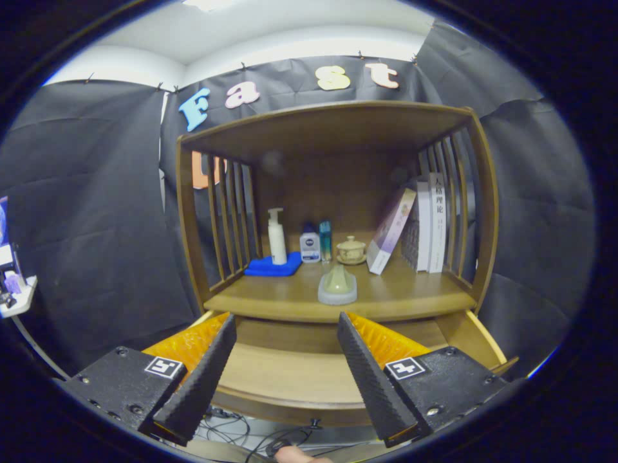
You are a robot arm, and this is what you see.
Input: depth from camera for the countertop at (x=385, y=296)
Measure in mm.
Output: 360
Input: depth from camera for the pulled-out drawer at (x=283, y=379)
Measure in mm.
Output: 265
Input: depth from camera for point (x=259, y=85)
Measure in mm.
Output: 948
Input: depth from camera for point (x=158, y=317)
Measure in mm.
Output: 882
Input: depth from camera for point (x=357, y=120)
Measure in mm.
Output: 313
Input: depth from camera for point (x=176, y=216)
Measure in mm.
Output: 1046
